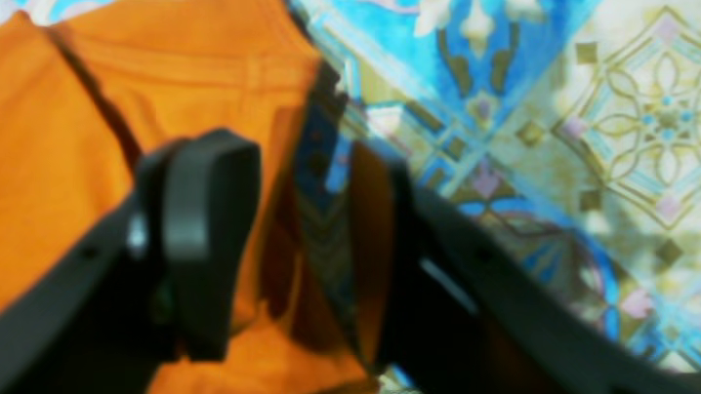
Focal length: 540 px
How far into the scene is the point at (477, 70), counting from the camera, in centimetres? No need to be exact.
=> Roughly 20 cm
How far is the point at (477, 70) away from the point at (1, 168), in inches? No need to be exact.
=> Roughly 7 in
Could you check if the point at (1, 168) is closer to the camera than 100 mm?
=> No
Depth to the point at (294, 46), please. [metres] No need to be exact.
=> Roughly 0.18 m
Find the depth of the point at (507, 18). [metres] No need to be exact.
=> Roughly 0.20 m
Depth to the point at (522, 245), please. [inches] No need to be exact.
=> Roughly 8 in
